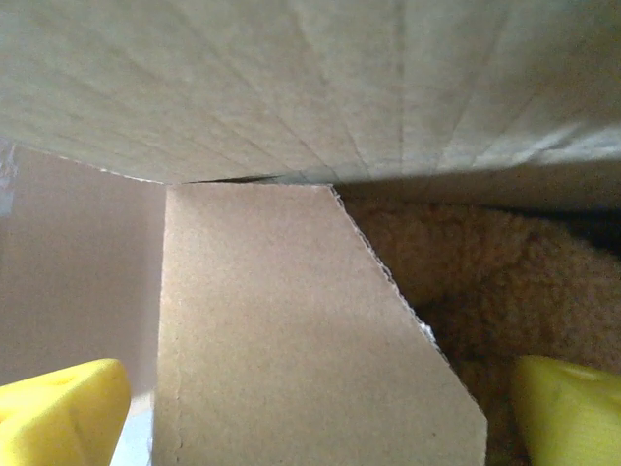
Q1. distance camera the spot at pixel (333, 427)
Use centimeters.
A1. 7.6 centimeters

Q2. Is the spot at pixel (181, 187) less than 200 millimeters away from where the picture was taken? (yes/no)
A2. Yes

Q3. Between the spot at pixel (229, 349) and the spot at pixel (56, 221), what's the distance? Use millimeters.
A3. 172 millimeters

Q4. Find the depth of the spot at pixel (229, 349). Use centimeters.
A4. 8.2 centimeters

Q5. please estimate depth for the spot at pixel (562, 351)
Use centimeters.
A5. 11.2 centimeters

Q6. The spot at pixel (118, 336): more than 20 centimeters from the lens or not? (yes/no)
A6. Yes

